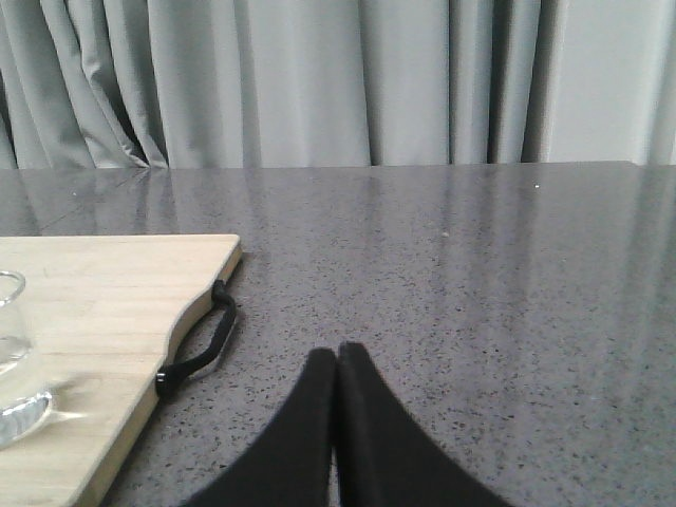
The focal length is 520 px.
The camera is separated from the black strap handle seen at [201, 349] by 31 cm.
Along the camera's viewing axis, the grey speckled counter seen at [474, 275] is 39 cm out.
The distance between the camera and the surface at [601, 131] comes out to 70 cm.
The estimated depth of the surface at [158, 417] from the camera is 25 cm.
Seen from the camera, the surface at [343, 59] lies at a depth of 69 cm.
